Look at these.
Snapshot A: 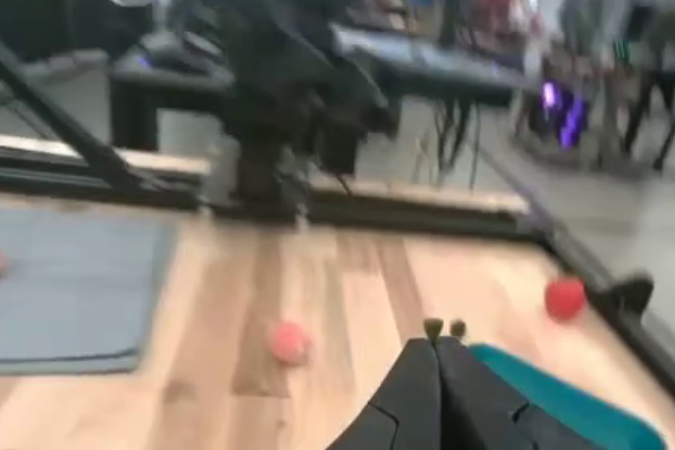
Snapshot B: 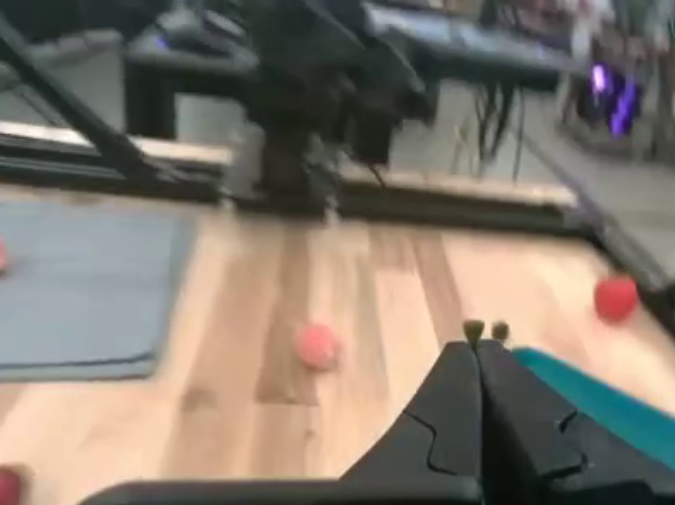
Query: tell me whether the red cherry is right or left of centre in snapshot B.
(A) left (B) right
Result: (B) right
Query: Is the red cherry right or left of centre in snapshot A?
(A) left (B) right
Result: (B) right
